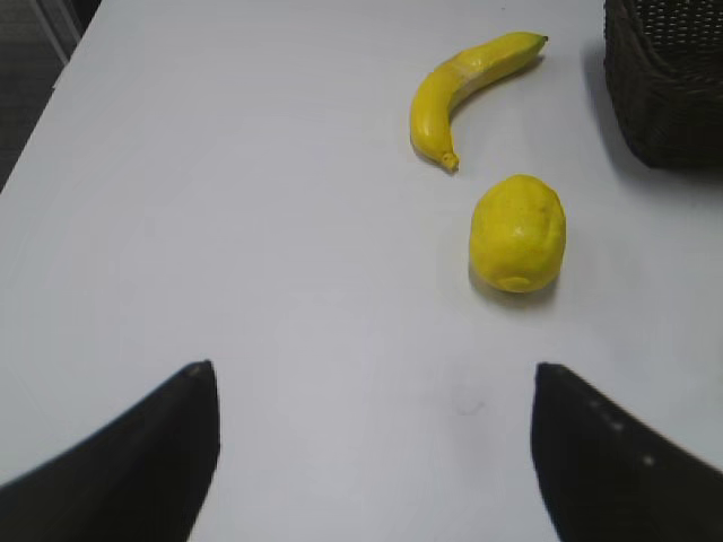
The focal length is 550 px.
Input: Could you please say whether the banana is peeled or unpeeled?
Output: It is unpeeled
Input: I want to know how far the banana at pixel (x=463, y=92) is from the lemon at pixel (x=519, y=234). Answer in metres.
Output: approx. 0.188 meters
Input: Who's closer to the camera, the lemon at pixel (x=519, y=234) or the banana at pixel (x=463, y=92)?
Output: the lemon
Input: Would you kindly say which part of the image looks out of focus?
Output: The dark shapes at the bottom edge
Input: What's the distance from my viewpoint to the spot at (x=164, y=500)? Answer in metres.
Output: approx. 0.092 meters
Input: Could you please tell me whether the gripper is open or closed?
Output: The gripper is open, with its two dark fingers spread apart.
Input: How far does the spot at (x=380, y=291) lie from the point of view of this shot? Answer in metres.
Output: approx. 0.411 meters
